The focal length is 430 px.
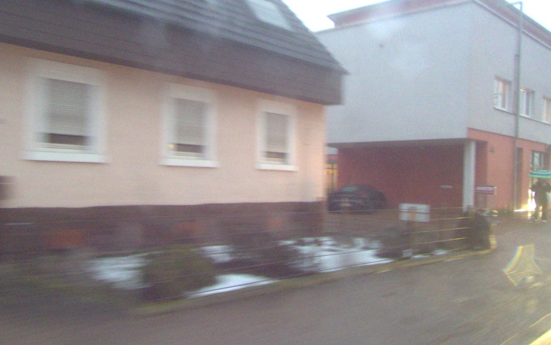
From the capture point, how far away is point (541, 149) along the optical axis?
77.9 ft

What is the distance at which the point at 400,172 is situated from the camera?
22.3 meters

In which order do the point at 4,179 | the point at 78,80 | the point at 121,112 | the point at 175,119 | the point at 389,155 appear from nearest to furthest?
1. the point at 4,179
2. the point at 78,80
3. the point at 121,112
4. the point at 175,119
5. the point at 389,155

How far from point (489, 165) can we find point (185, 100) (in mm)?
14909

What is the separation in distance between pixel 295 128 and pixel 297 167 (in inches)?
38.1

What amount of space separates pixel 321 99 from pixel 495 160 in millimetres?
11315

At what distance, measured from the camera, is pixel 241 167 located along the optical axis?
9.87m

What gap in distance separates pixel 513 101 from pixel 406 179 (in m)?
5.54

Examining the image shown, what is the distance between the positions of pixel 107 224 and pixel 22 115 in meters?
2.28

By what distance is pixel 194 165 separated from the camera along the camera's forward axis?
8.95 meters

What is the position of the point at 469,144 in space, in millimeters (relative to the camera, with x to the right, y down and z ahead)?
(7737, -1056, 18475)

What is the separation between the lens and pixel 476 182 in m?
18.5

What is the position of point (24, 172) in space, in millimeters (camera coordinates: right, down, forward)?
(-4089, -8, 6622)

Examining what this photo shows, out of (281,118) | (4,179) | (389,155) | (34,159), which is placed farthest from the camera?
(389,155)

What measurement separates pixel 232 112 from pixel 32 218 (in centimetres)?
512

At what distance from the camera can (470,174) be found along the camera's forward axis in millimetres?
18431

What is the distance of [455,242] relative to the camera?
9045 millimetres

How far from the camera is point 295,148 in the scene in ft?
36.6

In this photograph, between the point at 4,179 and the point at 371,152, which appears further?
the point at 371,152

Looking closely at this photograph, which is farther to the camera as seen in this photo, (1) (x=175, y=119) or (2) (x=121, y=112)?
(1) (x=175, y=119)

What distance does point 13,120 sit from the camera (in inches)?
256

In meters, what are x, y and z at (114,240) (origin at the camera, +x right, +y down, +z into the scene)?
(-3.02, 1.22, 7.73)

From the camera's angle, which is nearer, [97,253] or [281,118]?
[97,253]
